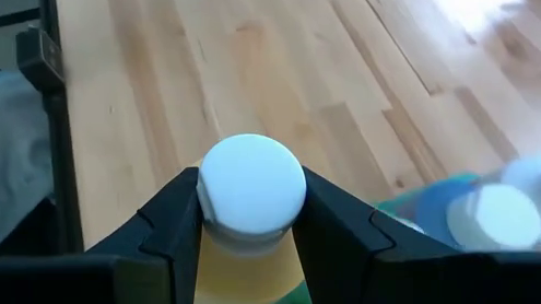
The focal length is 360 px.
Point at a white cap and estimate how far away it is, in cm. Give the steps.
Position in the image: (250, 186)
Endpoints: (200, 169), (295, 217)
Apparent size = √((295 - 200)² + (217 - 169)²) = 106 px
True size ≈ 2.6 cm
Depth = focal length × true size / apparent size = 360 × 2.6 / 106 = 8.8 cm
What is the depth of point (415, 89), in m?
0.368
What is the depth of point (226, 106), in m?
0.365
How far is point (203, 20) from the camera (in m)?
0.419
